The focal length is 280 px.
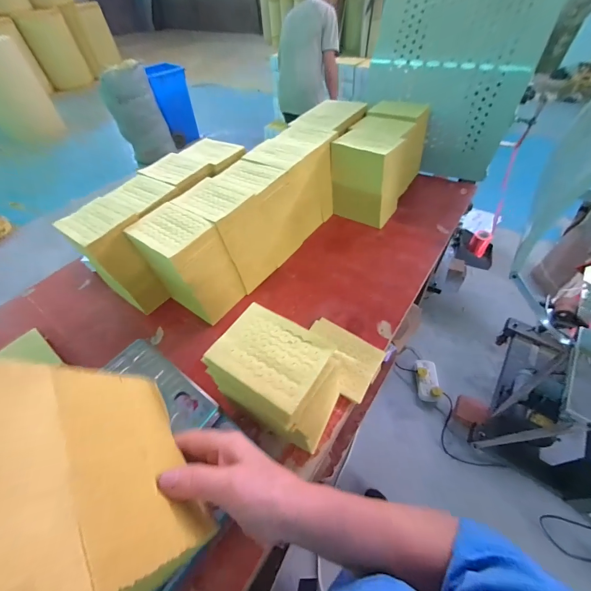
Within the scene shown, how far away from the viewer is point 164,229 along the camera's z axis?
0.573m

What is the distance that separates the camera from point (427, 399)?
1.360 m

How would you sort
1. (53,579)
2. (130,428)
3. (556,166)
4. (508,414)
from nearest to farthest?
1. (53,579)
2. (130,428)
3. (508,414)
4. (556,166)

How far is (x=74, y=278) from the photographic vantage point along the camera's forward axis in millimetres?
770

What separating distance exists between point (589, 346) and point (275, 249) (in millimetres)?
1065

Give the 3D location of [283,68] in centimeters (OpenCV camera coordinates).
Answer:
(-7.4, -144.6, 179.6)

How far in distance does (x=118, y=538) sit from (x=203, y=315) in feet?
1.621

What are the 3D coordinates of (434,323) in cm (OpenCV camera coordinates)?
(81.4, 16.6, 165.4)

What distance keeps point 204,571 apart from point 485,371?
149.6 cm

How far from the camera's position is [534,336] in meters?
1.268

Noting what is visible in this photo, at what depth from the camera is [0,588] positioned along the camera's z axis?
133 mm

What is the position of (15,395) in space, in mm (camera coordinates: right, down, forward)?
(-195, 69, 196)

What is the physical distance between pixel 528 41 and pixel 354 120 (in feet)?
1.571

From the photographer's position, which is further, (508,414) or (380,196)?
(508,414)

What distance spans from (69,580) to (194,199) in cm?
61.8

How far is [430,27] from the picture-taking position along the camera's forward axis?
82.3cm

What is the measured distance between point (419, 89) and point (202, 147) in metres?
0.700

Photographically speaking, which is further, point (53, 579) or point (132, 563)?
point (132, 563)

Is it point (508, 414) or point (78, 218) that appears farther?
point (508, 414)

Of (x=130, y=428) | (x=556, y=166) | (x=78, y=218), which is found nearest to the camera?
(x=130, y=428)

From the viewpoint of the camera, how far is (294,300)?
687 mm

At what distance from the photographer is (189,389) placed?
1.496 ft

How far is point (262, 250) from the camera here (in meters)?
0.703
